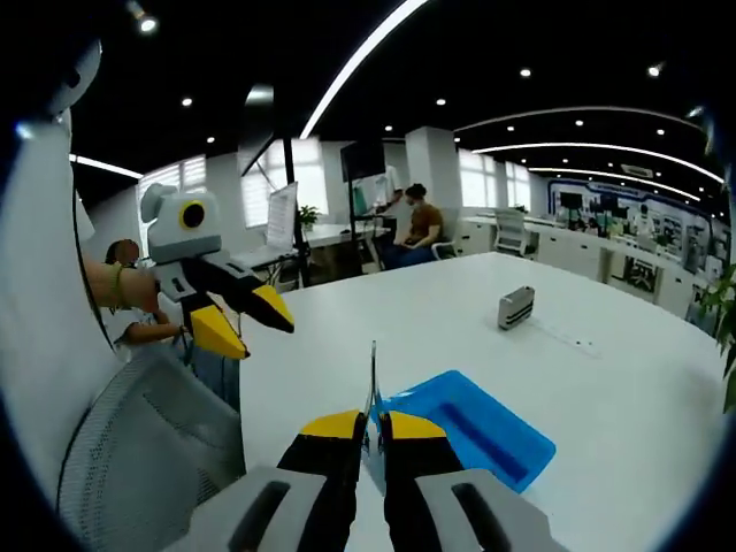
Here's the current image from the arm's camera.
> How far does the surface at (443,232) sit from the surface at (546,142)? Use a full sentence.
The distance separating the surface at (546,142) and the surface at (443,232) is roughly 3.46 meters.
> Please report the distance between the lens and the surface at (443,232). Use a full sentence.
From the look of it, the surface at (443,232) is 2.21 meters from the camera.
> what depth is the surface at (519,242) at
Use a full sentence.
In this image, the depth of the surface at (519,242) is roughly 2.31 meters.
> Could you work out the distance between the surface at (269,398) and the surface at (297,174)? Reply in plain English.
Straight-line distance, the surface at (269,398) to the surface at (297,174): 4.27 meters.
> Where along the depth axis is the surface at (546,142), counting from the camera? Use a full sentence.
From the look of it, the surface at (546,142) is 2.94 meters from the camera.
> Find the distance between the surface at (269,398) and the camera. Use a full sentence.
In this image, the depth of the surface at (269,398) is roughly 0.31 meters.
